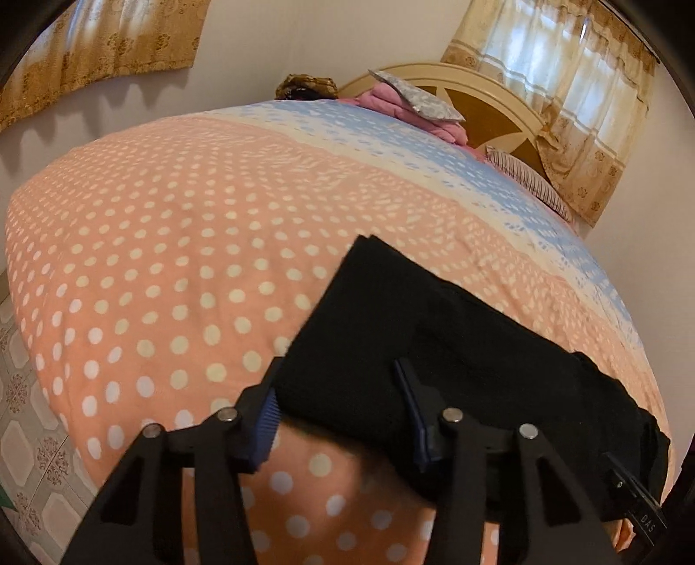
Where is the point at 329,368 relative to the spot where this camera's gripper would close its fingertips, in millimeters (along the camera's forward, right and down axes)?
(-20, -4, -5)

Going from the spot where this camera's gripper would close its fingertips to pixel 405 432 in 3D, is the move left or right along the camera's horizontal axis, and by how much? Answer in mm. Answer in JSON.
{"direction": "right", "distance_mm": 28}

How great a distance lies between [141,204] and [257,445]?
20.1 centimetres

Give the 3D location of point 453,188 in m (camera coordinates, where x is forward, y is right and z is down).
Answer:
(0.408, 0.199, -0.190)

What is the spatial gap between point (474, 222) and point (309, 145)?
0.263 metres

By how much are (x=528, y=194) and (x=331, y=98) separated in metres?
1.172

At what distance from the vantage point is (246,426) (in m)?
0.072

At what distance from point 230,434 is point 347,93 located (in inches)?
74.38

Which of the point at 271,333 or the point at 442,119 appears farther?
the point at 442,119

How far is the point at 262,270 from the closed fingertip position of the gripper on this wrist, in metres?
0.073

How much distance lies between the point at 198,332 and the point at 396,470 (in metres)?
0.112

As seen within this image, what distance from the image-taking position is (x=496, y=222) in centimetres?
38.1

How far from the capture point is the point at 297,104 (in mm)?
658

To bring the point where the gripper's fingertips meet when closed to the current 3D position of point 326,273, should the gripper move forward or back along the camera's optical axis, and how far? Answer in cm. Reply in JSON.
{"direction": "forward", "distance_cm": 3.9}

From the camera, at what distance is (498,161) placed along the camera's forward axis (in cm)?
115.7

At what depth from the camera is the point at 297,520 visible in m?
0.075

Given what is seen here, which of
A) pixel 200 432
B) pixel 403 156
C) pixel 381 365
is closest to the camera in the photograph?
pixel 200 432

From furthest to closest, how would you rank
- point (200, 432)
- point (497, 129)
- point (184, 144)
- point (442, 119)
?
point (497, 129)
point (442, 119)
point (184, 144)
point (200, 432)

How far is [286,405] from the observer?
10.0 centimetres

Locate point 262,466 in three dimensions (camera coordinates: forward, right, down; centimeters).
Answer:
(8.7, -3.0, 6.6)

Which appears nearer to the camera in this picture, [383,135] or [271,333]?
[271,333]

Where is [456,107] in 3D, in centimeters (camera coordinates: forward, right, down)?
(121.7, 72.0, -117.3)

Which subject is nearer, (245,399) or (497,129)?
(245,399)

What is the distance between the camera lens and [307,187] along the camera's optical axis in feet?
0.807

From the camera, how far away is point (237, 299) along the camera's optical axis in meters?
0.136

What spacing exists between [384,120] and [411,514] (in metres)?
1.096

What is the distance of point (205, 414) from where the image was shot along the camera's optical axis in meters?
0.093
